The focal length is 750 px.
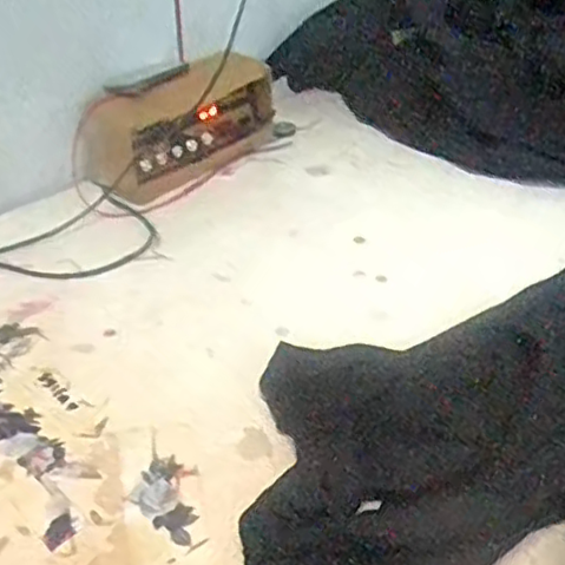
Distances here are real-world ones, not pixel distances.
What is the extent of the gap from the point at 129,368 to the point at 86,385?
0.101ft

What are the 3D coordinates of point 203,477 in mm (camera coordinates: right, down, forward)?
(-46, 114, 438)

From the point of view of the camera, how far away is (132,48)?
820 millimetres

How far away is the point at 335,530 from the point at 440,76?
553mm

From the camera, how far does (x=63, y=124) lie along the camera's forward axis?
749mm

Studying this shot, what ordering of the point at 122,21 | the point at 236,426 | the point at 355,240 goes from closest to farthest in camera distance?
1. the point at 236,426
2. the point at 355,240
3. the point at 122,21

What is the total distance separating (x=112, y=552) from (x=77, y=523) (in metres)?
0.03

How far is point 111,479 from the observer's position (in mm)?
439

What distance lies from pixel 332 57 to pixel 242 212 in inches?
10.97

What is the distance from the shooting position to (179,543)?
0.40 m

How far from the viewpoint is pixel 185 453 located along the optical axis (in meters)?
0.45

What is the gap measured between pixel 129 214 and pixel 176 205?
43mm

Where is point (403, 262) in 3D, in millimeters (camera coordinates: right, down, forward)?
(98, -16, 611)

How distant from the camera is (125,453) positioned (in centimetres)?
45.5

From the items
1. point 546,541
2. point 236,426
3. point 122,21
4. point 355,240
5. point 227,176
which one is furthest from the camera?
point 122,21

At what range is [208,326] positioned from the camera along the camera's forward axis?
552mm

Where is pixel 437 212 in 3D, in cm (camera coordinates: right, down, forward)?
(13.5, -6.0, 66.1)

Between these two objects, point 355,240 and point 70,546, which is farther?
point 355,240

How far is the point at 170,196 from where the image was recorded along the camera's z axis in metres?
0.68

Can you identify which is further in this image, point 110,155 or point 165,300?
point 110,155

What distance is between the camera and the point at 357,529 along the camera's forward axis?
37.3cm

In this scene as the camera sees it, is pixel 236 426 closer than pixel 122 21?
Yes

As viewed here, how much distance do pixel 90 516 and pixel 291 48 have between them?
1.894 ft
